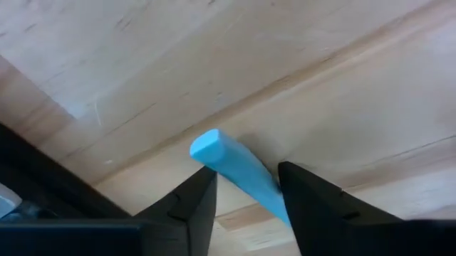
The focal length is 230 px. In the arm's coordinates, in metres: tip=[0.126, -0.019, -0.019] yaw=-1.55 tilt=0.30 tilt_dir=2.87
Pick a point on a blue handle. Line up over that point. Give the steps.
Blue handle: pixel (238, 171)
Where the gripper would land: (251, 170)
Offset right in the picture: about -0.005 m
Offset up in the picture: about 0.016 m
Picture right, in the arm's axes = (cos(yaw), sin(yaw)) = (cos(-1.55), sin(-1.55)) = (0.021, -1.000)
Picture up, in the arm's axes = (-sin(yaw), cos(yaw)) = (1.000, 0.021)
Move = offset right * picture right + offset up * picture up = -0.005 * (0.021, -1.000) + 0.016 * (1.000, 0.021) = (0.016, 0.005) m
New position = tip + move = (0.126, -0.019) + (0.016, 0.005) = (0.142, -0.014) m
Distance to move = sqrt(0.016^2 + 0.005^2) = 0.017 m
Lined up to begin with (within 0.02 m)? 0.017 < 0.02, so yes
